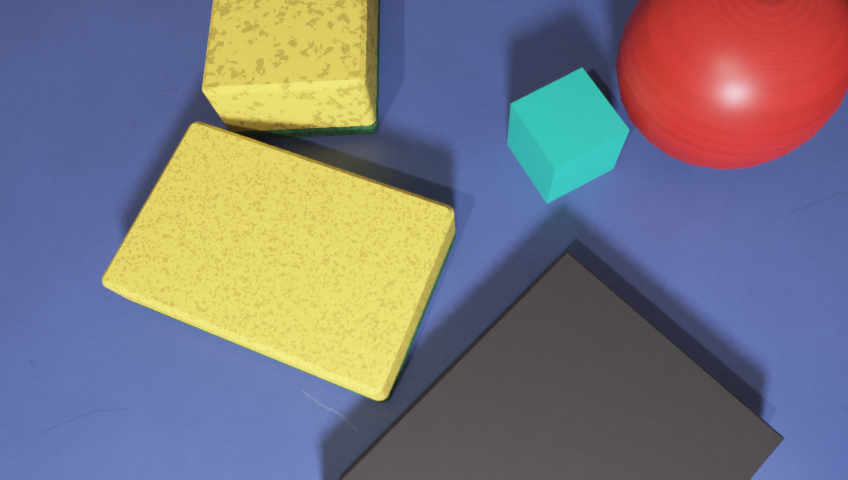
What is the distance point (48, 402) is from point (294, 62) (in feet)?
0.51

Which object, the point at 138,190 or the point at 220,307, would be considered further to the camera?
the point at 138,190

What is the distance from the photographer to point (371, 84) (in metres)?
0.26

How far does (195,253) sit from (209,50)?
0.08 m

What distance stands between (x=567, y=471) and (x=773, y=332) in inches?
3.70

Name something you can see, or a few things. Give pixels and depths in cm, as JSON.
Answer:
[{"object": "sponge", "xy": [287, 258], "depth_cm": 23.4}]

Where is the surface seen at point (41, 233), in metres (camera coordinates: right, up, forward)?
(-0.157, 0.003, 0.274)

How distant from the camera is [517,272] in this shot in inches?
9.94

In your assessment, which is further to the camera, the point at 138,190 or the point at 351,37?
the point at 138,190

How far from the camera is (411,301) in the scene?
0.23 metres

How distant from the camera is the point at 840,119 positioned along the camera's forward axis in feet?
0.87

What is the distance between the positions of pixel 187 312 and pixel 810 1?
0.22m

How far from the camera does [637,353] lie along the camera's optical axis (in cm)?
21.9

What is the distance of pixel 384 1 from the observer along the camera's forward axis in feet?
0.99

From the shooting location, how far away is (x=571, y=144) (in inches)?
9.29

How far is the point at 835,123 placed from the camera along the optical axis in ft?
0.87

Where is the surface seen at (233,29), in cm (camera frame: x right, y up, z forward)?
(-7.3, 8.1, 25.6)
